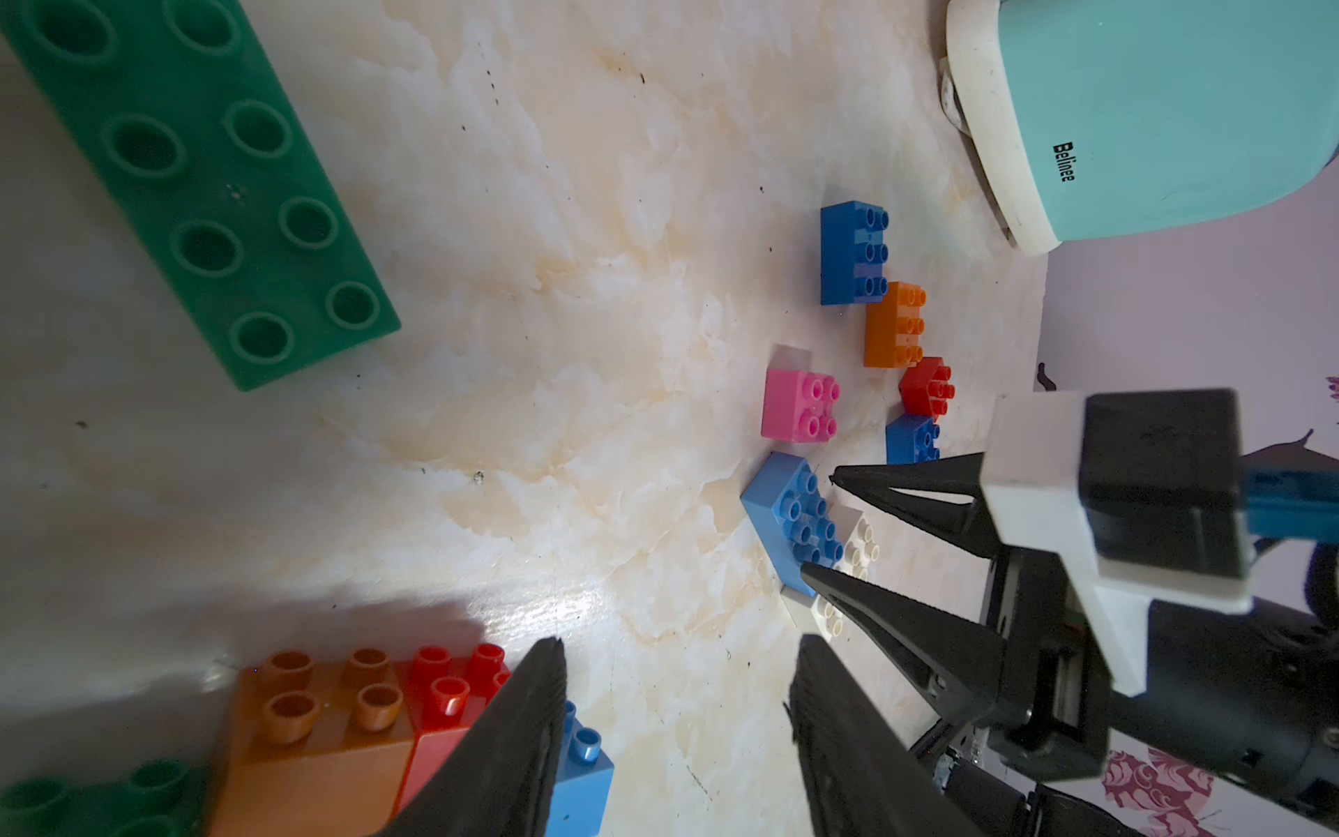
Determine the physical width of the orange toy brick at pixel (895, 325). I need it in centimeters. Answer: approx. 3.4cm
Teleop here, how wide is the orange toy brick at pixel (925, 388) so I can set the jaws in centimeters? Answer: approx. 3.8cm
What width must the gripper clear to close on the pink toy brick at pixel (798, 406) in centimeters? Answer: approx. 3.4cm
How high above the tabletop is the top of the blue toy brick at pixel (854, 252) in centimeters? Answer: approx. 2.2cm
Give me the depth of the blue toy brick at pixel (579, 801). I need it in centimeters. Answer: approx. 13.4cm
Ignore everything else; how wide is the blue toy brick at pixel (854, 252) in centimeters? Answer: approx. 3.5cm
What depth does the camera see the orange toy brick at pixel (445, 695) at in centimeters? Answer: approx. 11.1cm
